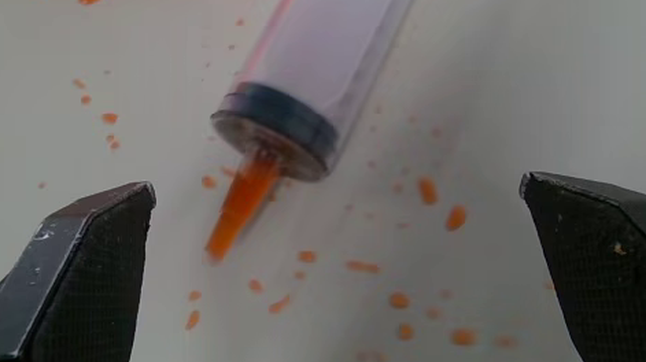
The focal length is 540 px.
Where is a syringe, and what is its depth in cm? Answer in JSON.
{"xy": [291, 110], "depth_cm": 15.4}
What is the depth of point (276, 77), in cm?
16.0
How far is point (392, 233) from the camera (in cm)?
15.4
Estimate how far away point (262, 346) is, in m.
0.151
